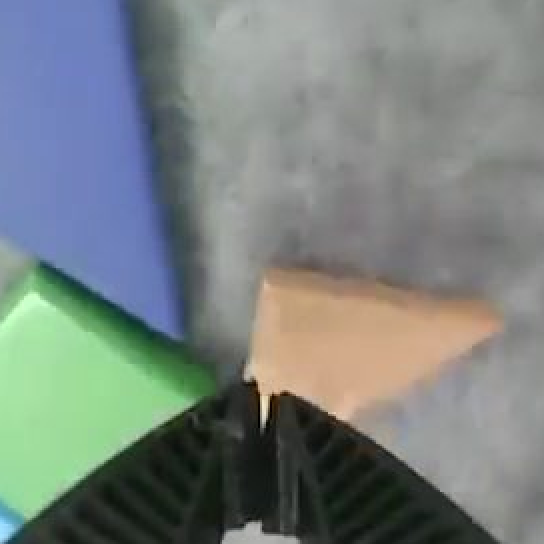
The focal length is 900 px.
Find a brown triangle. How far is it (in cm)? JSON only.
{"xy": [367, 335], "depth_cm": 12.5}
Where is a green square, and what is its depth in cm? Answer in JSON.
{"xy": [43, 385], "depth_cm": 12.7}
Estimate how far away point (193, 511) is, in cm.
10.1
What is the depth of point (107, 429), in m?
0.13
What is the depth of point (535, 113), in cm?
12.1
